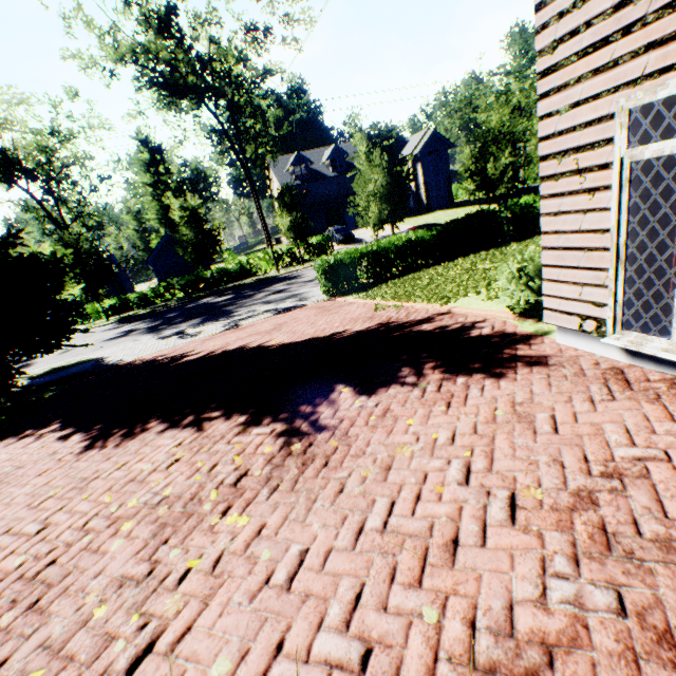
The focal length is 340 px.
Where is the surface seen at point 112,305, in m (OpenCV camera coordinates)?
(-17.84, -2.55, 26.73)

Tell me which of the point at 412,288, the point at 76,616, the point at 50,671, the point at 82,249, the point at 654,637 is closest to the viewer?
the point at 654,637

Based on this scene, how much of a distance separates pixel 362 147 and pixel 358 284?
23.8 feet

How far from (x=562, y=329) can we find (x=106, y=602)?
17.5ft

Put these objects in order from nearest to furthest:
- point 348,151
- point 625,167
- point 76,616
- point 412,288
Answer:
point 76,616 < point 625,167 < point 412,288 < point 348,151

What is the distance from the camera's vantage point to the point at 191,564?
8.52 ft

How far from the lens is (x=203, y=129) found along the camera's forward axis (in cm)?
7694

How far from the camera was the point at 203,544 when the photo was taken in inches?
109

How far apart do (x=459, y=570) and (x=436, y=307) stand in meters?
6.02

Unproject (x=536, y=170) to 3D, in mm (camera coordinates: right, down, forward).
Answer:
(19427, -16423, 33156)

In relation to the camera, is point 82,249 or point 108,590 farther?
point 82,249

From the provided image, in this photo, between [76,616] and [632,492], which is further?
[76,616]

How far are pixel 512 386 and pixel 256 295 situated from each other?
1852cm

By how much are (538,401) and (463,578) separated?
206cm

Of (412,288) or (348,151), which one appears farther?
(348,151)

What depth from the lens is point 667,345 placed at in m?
3.22

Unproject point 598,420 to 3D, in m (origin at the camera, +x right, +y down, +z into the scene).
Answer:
(2.29, 0.73, 2.97)

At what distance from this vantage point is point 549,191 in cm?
377

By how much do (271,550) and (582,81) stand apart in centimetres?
488

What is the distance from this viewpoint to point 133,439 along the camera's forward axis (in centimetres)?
511

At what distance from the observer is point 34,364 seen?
55.9 ft

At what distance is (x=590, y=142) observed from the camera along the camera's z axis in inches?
127

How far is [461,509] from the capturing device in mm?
2477
